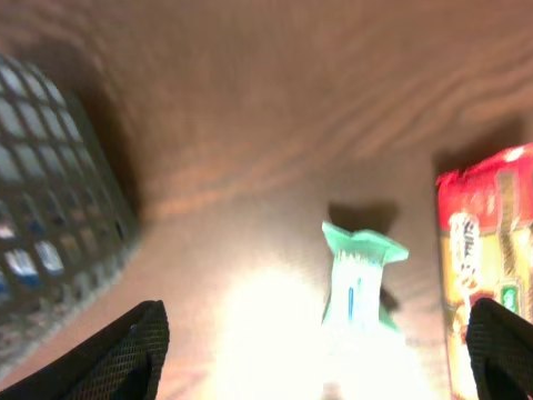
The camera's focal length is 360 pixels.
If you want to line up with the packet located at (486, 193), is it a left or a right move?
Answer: right
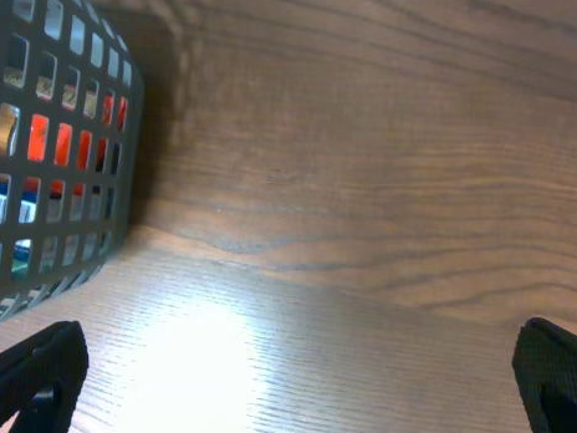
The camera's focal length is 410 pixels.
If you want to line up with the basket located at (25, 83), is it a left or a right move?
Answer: left
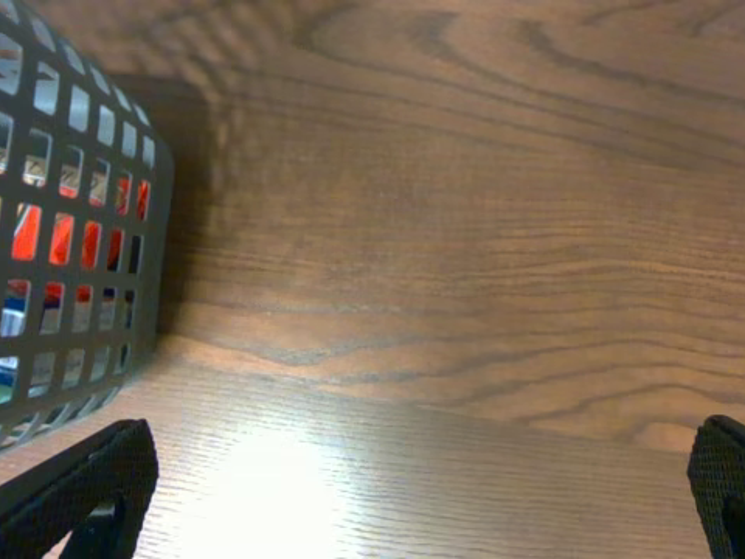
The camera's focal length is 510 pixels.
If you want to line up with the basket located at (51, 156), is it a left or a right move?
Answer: left
